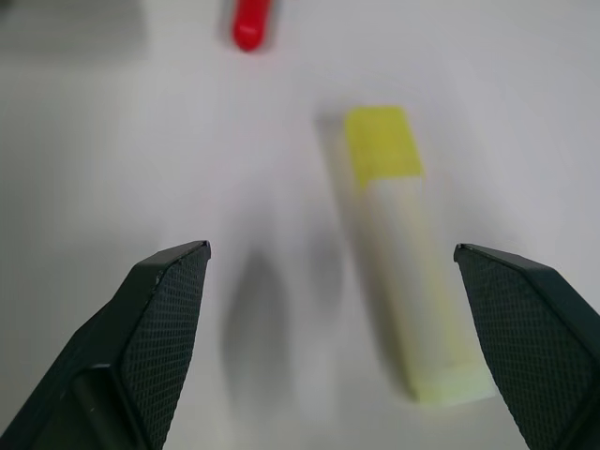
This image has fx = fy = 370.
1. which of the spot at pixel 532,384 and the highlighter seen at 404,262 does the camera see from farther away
the highlighter seen at 404,262
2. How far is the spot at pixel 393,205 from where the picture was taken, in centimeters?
15.8 cm
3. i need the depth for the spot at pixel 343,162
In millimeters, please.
174 mm
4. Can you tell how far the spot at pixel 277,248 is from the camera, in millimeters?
151 mm
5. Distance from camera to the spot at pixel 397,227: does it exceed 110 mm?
yes
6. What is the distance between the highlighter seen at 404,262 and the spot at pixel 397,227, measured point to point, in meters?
0.015 m
